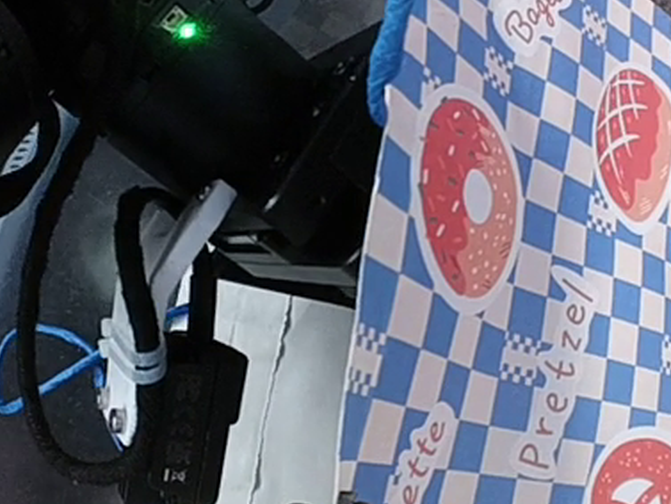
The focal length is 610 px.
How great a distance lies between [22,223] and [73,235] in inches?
3.45

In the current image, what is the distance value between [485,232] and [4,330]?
538mm

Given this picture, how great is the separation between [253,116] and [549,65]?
3.39 inches

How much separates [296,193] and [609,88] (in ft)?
0.371

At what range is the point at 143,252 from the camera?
158mm

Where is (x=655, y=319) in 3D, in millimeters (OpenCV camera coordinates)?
(112, 25, 193)

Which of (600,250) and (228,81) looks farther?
(600,250)

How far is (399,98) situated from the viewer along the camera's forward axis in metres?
0.130

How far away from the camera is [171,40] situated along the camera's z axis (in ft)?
0.468

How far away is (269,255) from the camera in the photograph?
159 mm

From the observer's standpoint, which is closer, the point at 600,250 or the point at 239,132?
the point at 239,132

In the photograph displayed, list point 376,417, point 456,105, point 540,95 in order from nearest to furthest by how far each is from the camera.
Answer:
point 376,417 → point 456,105 → point 540,95

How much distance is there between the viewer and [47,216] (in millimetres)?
164

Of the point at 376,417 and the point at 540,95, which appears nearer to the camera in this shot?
the point at 376,417

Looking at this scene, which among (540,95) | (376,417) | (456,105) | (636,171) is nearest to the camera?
(376,417)

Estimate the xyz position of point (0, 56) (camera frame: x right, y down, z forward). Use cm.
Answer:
(-6.9, -4.0, 10.8)

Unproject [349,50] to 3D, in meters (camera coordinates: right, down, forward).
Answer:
(0.004, -0.058, 0.170)

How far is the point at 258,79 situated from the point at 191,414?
3.60 inches

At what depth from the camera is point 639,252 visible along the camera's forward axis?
0.624 feet

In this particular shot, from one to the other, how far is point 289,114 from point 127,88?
1.70 inches

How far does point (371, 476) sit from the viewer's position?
0.113m

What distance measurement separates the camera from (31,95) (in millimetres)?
120

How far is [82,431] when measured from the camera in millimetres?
461
